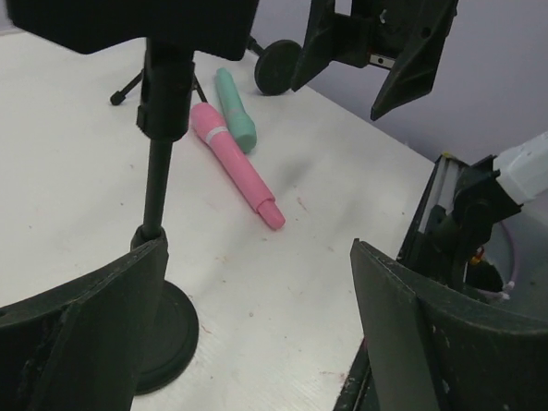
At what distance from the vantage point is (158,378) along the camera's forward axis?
12.07 inches

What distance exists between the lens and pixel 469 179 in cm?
48.1

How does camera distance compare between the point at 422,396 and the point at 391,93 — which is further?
the point at 391,93

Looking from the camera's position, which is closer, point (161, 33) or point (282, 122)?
point (161, 33)

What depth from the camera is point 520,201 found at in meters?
0.44

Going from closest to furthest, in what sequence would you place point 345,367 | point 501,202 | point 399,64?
point 399,64
point 345,367
point 501,202

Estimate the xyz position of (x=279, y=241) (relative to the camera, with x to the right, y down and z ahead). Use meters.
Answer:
(0.007, 0.047, 0.468)

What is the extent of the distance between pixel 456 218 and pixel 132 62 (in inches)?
23.47

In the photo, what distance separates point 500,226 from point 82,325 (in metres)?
0.74

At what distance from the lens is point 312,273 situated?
0.45 meters

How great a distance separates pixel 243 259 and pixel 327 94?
53.4cm

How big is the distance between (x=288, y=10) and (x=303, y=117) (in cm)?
26.7

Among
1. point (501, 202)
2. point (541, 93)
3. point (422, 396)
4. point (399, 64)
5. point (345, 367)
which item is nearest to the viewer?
point (422, 396)

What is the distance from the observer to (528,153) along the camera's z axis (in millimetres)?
431

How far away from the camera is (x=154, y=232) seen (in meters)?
0.23

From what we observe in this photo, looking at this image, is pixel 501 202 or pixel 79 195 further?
pixel 501 202

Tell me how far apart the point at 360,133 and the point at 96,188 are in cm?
51.2

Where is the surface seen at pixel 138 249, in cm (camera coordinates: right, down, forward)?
(-5.0, 1.6, 13.2)

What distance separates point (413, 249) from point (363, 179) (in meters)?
0.15

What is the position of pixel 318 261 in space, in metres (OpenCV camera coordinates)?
(0.057, 0.072, 0.466)

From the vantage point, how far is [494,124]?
2.330 feet

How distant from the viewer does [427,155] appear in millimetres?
805

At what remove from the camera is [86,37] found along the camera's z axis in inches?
4.55
